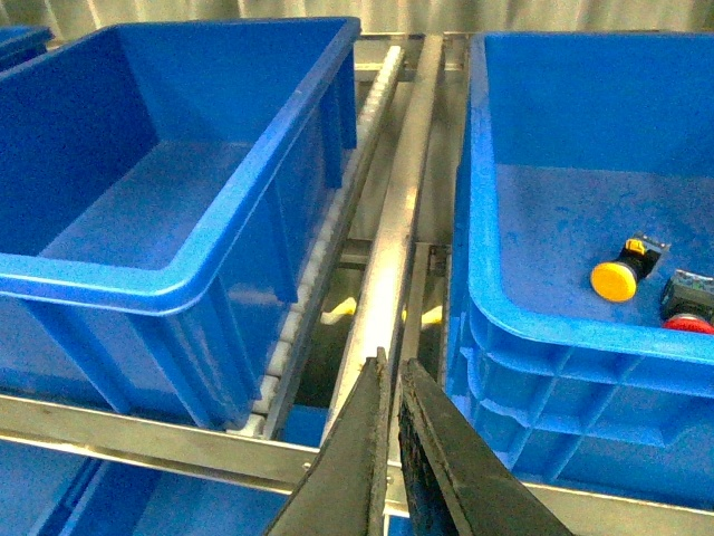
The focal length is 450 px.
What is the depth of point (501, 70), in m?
0.516
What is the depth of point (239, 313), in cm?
29.4
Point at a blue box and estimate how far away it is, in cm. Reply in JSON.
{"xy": [170, 181], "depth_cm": 62.6}
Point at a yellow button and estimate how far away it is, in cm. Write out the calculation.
Location: (614, 281)
Edges: (613, 262), (613, 300)
Apparent size = 300 − 262 = 38 px
True size ≈ 3.6 cm
Distance = focal length × true size ÷ apparent size = 450 × 3.6 ÷ 38 = 42.6 cm
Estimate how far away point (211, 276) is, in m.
0.225
